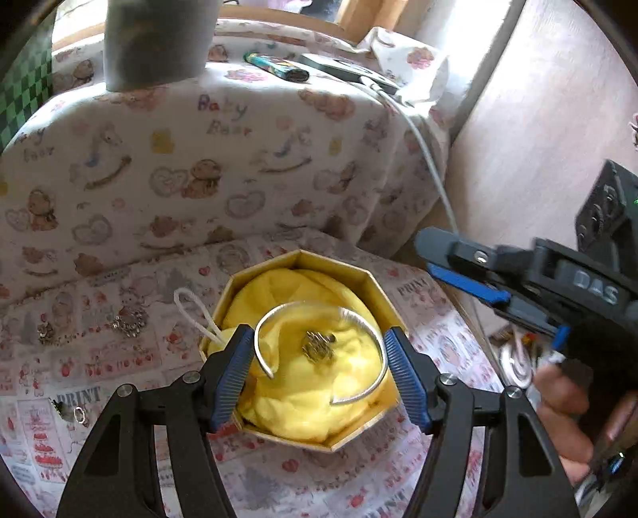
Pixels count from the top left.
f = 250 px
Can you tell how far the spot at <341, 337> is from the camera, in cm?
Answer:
16.3 centimeters
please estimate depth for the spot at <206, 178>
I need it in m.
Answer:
0.152 meters
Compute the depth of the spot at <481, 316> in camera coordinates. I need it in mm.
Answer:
251 millimeters
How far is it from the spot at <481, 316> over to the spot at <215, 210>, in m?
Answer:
0.314 meters
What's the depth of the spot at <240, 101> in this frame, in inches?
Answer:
4.5 inches
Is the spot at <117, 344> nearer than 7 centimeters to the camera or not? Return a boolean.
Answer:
False
